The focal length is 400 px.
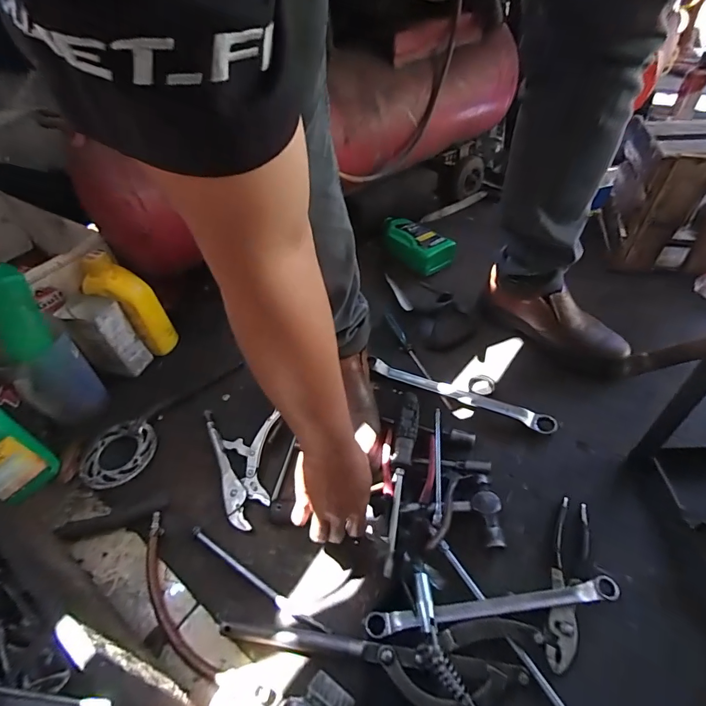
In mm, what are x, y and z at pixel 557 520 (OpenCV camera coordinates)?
(270, 221, 527)

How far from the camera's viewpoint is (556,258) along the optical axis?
2.056 ft

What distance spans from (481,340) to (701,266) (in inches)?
19.80

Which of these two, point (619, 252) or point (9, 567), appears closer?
point (9, 567)

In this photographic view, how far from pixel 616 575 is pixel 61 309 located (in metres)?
0.94

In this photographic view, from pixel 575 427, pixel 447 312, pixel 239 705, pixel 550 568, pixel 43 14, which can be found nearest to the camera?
pixel 43 14

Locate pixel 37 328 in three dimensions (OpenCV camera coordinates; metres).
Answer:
(-0.478, -0.037, 0.605)

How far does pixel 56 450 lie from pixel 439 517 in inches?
24.77

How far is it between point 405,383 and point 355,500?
0.942 feet

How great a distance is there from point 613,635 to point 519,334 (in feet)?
1.56

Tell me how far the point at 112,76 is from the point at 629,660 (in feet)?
2.13

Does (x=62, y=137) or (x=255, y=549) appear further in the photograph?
(x=62, y=137)

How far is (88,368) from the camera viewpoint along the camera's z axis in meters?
0.70

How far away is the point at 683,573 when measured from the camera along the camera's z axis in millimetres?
475

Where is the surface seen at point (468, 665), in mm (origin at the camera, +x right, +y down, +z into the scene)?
(121, 328, 420)

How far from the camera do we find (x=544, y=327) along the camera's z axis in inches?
27.68

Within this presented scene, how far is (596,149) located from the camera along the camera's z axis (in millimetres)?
521

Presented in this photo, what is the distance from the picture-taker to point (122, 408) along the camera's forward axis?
0.76 m

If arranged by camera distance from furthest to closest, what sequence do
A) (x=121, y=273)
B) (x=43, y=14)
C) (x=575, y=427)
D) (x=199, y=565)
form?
(x=121, y=273) > (x=575, y=427) > (x=199, y=565) > (x=43, y=14)

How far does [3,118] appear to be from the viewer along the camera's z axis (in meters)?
0.67

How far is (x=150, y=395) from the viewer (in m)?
0.80

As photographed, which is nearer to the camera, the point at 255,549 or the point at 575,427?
the point at 255,549

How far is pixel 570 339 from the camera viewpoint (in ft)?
2.31
